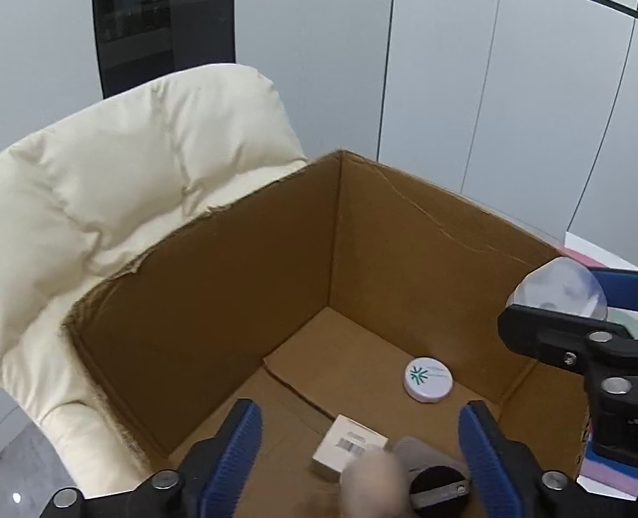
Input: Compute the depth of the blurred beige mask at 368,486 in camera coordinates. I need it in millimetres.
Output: 239
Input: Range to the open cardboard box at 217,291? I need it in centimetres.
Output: 29.6
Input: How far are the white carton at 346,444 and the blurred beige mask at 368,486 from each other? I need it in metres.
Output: 0.052
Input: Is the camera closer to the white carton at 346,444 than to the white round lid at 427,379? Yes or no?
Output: yes
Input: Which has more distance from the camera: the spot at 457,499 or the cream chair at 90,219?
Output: cream chair at 90,219
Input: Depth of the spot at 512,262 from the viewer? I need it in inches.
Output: 11.3
